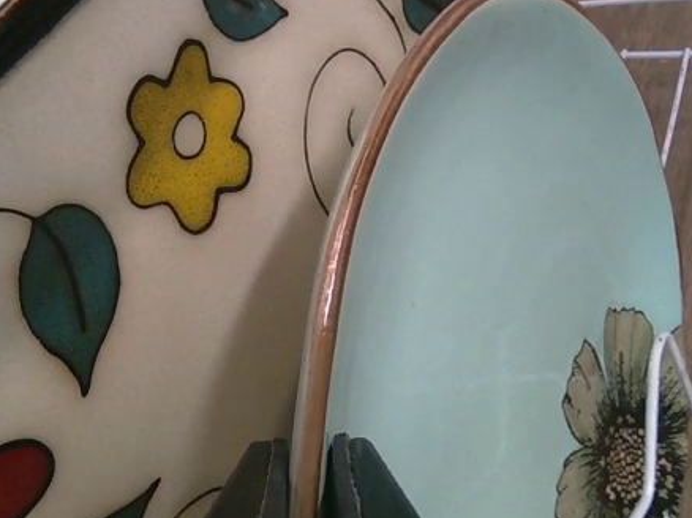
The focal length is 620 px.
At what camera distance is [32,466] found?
9.4 cm

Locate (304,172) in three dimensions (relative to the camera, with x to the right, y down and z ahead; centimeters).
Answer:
(-1.0, -2.0, 14.4)

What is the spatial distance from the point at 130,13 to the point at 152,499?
0.087 meters

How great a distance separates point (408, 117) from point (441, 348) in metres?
0.053

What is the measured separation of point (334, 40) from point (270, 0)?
2.4 cm

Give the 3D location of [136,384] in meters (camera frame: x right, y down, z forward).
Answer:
(-0.038, 0.023, 0.111)

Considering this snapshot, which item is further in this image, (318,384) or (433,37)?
(433,37)

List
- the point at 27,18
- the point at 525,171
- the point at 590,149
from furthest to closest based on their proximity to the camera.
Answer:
1. the point at 590,149
2. the point at 525,171
3. the point at 27,18

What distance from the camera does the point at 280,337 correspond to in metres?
0.141

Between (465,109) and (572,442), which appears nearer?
(465,109)

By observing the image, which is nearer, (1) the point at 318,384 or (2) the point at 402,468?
(1) the point at 318,384

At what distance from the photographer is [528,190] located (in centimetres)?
16.0

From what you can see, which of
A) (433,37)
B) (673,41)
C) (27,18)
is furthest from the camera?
(673,41)

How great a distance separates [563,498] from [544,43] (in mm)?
124

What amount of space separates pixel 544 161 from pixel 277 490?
0.117 metres

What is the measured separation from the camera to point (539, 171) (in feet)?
0.533

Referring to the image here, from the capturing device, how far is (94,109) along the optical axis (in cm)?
9.4

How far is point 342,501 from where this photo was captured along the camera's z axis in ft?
0.242

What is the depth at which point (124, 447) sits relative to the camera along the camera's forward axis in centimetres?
10.9

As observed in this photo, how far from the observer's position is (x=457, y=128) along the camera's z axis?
13.0cm

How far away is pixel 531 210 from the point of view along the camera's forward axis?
16.2cm

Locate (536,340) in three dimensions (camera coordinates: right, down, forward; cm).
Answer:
(5.1, 2.2, 17.1)

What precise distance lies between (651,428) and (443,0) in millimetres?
150
